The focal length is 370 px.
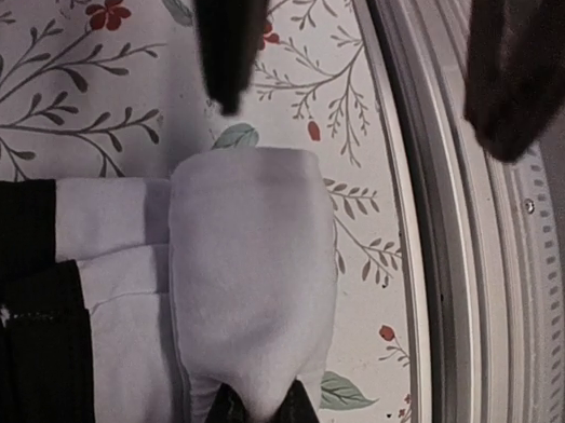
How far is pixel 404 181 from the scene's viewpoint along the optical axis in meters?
0.188

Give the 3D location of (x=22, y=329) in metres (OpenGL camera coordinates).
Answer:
(-0.069, -0.032, -0.077)

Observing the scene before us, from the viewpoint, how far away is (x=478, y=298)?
172 millimetres

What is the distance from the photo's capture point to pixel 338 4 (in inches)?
6.70

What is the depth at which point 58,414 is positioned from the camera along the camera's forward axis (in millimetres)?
77

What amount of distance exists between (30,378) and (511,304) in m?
0.229

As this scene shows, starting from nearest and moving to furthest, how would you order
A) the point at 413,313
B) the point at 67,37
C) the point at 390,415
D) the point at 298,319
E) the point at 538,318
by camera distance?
the point at 298,319, the point at 67,37, the point at 390,415, the point at 413,313, the point at 538,318

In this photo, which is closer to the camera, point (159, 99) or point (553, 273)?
point (159, 99)

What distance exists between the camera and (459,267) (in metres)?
0.173

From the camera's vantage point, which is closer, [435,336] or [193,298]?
[193,298]

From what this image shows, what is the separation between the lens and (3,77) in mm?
96

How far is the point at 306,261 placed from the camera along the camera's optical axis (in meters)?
0.086

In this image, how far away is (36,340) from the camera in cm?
7.8

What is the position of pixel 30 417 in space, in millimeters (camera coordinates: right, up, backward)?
(-67, -56, -72)

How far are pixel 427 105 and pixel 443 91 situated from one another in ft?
0.059

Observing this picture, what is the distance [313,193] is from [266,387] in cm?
4.8

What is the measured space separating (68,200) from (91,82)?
0.151ft

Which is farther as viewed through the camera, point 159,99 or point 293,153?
point 159,99

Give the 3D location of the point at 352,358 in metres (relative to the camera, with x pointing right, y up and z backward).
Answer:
(0.028, -0.057, -0.133)

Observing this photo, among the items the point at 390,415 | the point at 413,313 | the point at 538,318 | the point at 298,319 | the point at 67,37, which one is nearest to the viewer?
the point at 298,319

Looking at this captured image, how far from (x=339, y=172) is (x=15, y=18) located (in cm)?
14.3

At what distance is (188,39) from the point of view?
12.9 cm
